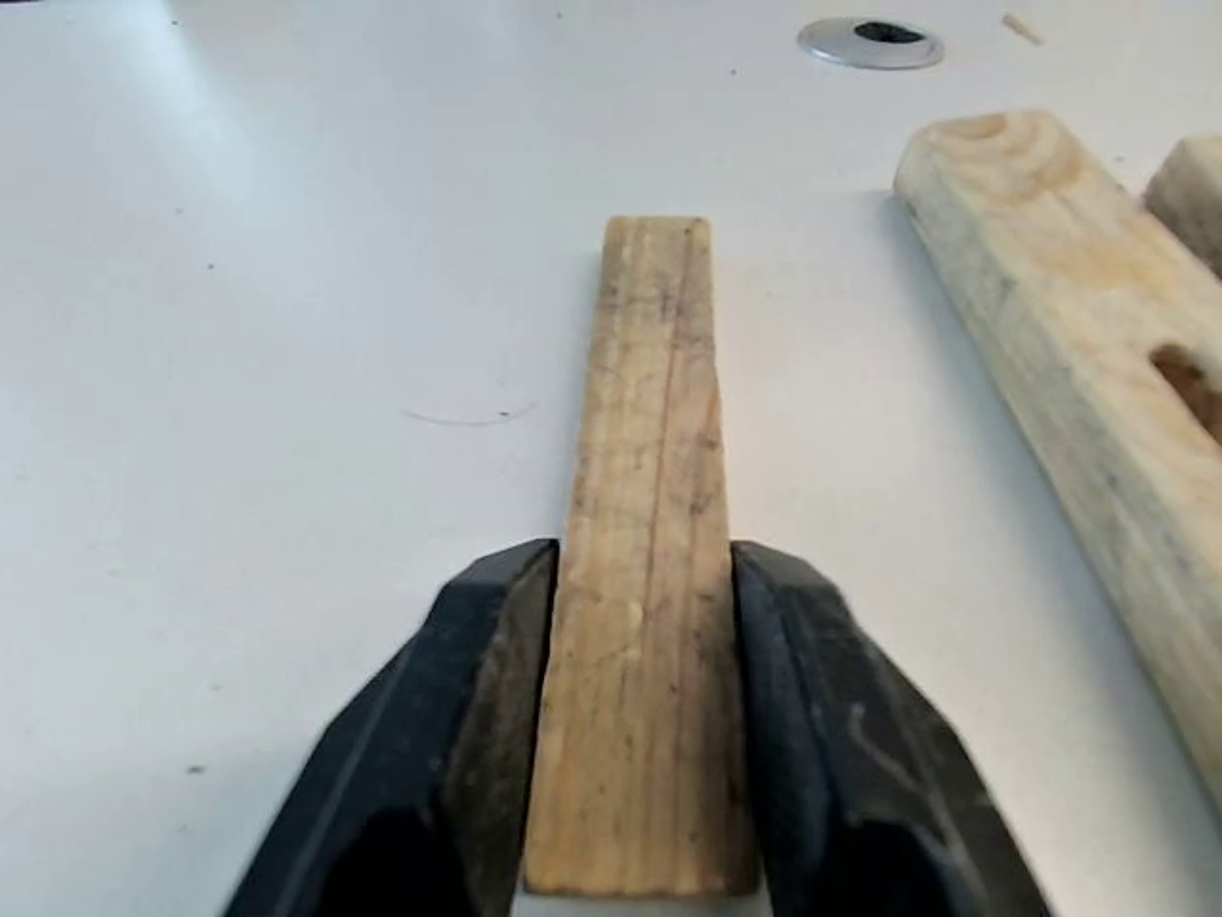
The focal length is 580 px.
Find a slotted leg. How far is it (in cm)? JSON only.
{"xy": [1072, 362], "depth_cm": 10.7}
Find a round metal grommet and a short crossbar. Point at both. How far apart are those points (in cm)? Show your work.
Round metal grommet: at (871, 42), depth: about 24.1 cm
Short crossbar: at (650, 438), depth: about 10.9 cm
Gap across the image: about 20.4 cm
Depth gap = 24.1 - 10.9 = 13.2 cm
Total distance = sqrt(gap across the image^2 + depth gap^2) = sqrt(20.4^2 + 13.2^2) = 24.3 cm
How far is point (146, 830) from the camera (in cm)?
8.6
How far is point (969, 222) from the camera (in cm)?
13.9
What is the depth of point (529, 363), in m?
0.142
